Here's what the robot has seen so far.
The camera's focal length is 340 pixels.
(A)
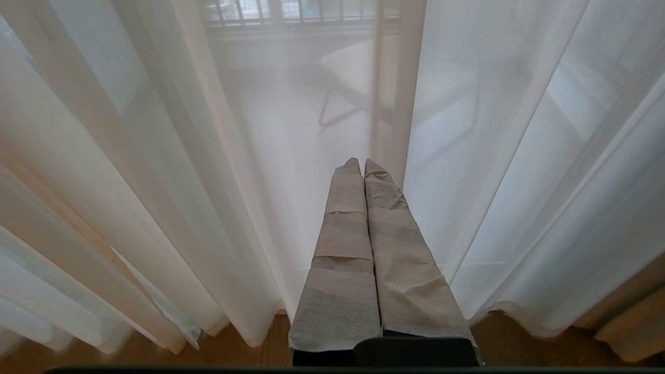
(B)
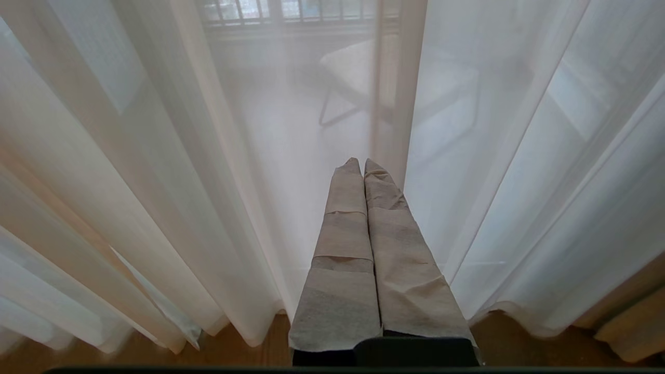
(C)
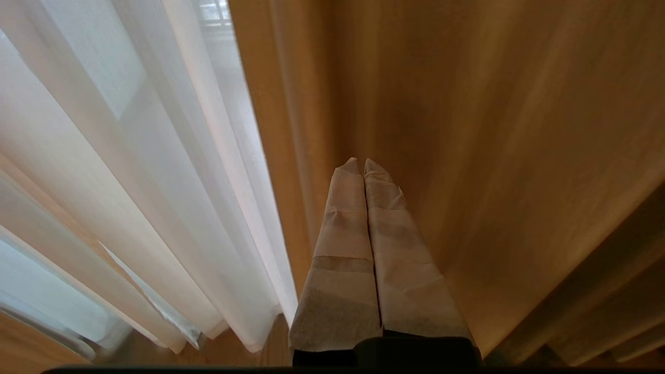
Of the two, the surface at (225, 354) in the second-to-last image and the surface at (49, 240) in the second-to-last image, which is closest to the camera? The surface at (49, 240) in the second-to-last image
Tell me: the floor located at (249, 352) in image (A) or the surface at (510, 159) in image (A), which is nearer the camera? The surface at (510, 159) in image (A)
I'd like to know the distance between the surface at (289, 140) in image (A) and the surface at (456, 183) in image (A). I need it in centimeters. 31.6 cm
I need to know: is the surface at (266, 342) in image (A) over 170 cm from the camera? No
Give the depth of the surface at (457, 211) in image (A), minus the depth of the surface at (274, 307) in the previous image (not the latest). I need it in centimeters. -42.8 cm
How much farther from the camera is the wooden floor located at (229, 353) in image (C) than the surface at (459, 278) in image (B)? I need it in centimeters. 18.5 cm
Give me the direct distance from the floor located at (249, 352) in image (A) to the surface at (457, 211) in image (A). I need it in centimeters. 80.7 cm
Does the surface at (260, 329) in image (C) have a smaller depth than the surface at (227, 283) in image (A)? No
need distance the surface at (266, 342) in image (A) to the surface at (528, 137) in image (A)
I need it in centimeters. 95.5 cm
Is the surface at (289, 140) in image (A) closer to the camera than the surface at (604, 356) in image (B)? Yes
